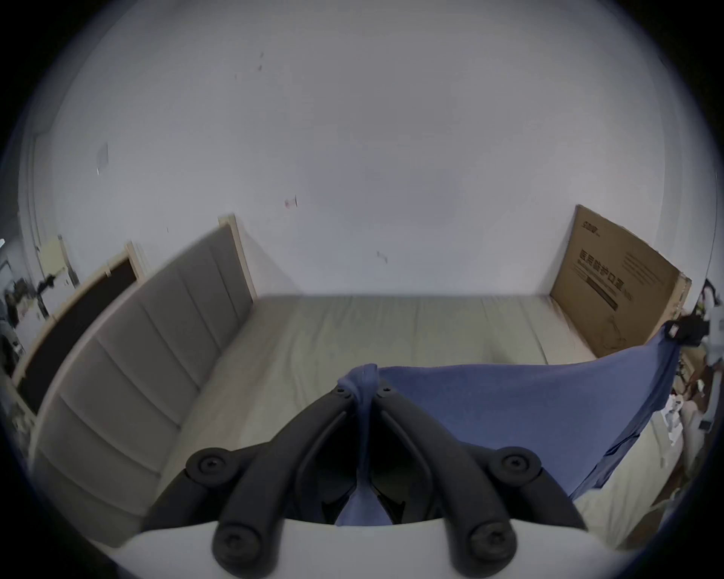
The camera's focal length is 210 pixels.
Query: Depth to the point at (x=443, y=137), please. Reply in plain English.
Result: From where the picture was taken, the point at (x=443, y=137) is about 55.0 cm away.
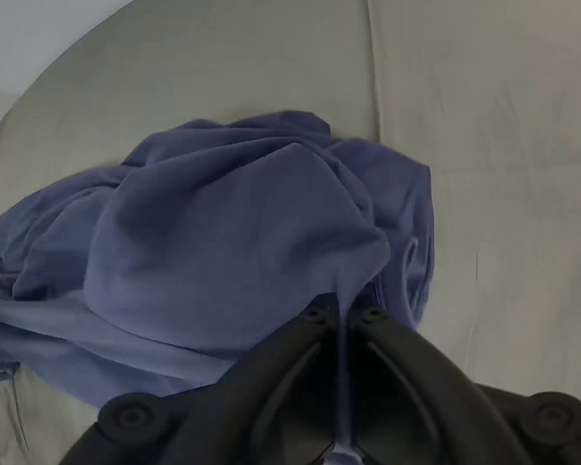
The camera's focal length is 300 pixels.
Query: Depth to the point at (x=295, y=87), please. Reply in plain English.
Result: From where the picture was taken, the point at (x=295, y=87) is about 21.8 cm away.
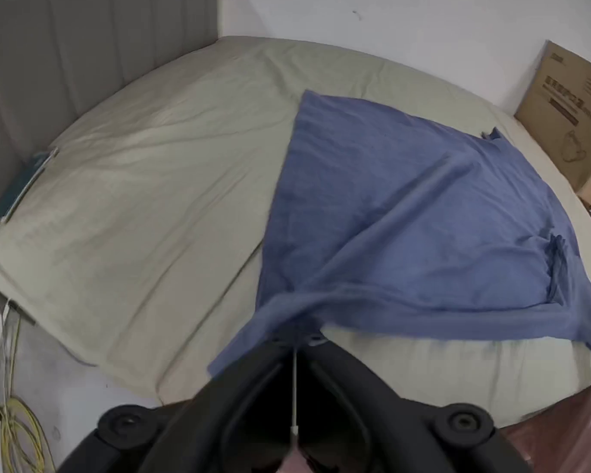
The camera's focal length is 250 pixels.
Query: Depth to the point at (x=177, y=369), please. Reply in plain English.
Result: From where the picture was taken, the point at (x=177, y=369) is about 14.2 cm away.
